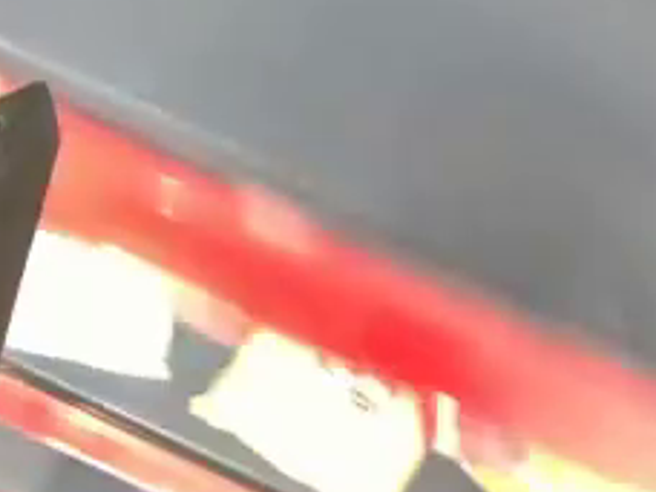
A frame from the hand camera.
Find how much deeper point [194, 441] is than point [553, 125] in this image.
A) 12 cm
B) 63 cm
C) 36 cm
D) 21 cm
C)
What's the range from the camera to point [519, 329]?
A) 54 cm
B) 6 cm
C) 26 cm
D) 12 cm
C)
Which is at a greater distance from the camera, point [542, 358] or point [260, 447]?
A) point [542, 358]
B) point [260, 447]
B)
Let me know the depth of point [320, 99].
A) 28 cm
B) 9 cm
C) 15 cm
A)
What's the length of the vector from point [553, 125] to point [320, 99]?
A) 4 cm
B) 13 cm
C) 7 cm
C)
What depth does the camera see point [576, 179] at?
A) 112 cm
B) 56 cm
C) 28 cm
C)
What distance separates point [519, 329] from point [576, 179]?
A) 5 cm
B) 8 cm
A)
